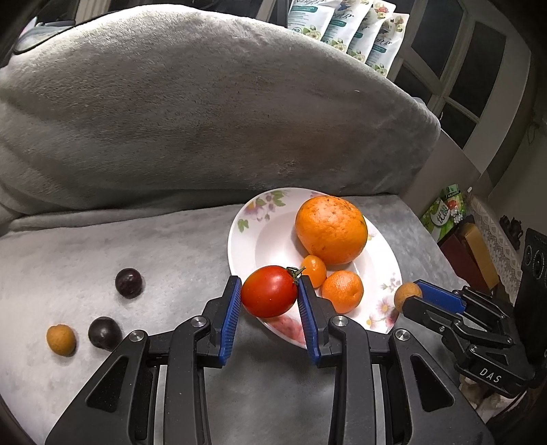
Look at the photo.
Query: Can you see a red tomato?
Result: Yes.
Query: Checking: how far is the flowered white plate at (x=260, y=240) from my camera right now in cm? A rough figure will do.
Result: About 20 centimetres.
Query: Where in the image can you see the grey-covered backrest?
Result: (x=205, y=113)
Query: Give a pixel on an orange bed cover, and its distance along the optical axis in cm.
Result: Not in this picture.
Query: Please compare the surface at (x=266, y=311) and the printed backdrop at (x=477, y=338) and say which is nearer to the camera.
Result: Not in the image.
